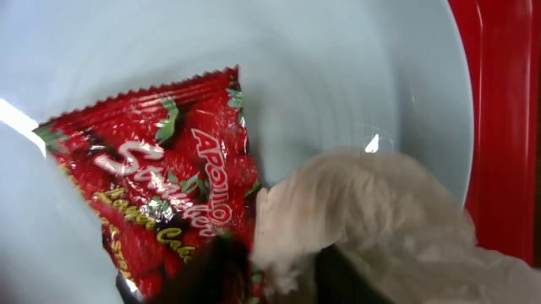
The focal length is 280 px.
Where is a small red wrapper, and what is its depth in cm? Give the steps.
Pixel: (149, 150)
Opposite edges: (95, 211), (246, 134)
Span in the image = √((246 - 95)² + (211 - 134)²) = 169 px
Actual span ≈ 5.1 cm
Depth = focal length · actual span / span in the image = 280 · 5.1 / 169 = 8.4 cm
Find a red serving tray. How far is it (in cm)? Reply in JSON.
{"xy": [499, 22], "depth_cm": 12.1}
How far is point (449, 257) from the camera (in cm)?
8.6
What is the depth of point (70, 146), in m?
0.080
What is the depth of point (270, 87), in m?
0.101
